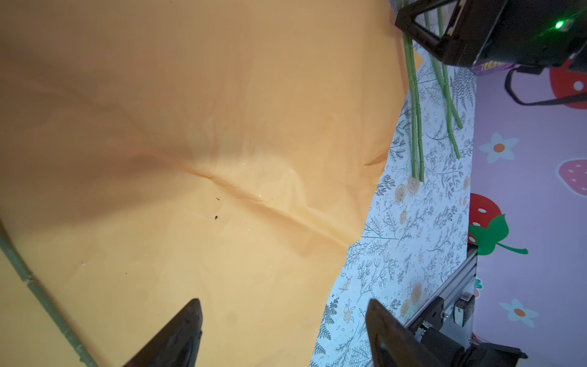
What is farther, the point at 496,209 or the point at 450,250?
the point at 496,209

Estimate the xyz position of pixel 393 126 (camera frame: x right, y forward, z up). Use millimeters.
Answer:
(150, 282, 85)

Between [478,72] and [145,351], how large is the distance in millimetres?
588

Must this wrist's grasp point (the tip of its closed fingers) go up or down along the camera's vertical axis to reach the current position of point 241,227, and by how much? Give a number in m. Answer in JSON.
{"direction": "up", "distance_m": 0.021}

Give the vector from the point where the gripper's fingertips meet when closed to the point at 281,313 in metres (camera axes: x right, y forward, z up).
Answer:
(-0.003, 0.123, -0.070)

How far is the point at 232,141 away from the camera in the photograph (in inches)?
6.68

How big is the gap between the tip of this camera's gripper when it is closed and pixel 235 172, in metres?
0.111

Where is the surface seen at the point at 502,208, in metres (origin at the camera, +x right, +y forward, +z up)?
(0.498, 0.468, -0.036)

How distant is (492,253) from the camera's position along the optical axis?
50.6 centimetres

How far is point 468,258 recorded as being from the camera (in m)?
0.511

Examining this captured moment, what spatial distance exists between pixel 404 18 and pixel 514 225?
507 millimetres

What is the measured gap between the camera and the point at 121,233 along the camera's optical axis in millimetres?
138

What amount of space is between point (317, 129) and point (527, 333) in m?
0.721

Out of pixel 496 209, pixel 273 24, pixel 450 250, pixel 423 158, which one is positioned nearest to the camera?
pixel 273 24

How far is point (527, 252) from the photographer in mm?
452

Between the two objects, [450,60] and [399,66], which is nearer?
[450,60]

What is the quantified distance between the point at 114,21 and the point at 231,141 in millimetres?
95

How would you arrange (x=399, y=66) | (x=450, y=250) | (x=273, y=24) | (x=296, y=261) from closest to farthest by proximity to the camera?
(x=273, y=24), (x=296, y=261), (x=399, y=66), (x=450, y=250)

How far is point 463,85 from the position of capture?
38.4 cm

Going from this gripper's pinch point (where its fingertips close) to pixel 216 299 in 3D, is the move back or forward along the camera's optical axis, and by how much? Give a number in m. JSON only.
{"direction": "forward", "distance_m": 0.084}

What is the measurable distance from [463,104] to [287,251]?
0.443 m

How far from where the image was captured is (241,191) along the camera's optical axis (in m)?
0.179

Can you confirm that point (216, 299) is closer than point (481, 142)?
Yes

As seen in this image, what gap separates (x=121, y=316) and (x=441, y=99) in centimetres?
48.7

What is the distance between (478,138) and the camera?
0.465 metres

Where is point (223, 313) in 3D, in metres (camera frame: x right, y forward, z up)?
(-0.055, 0.183, -0.101)

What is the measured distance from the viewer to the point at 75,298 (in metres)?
0.130
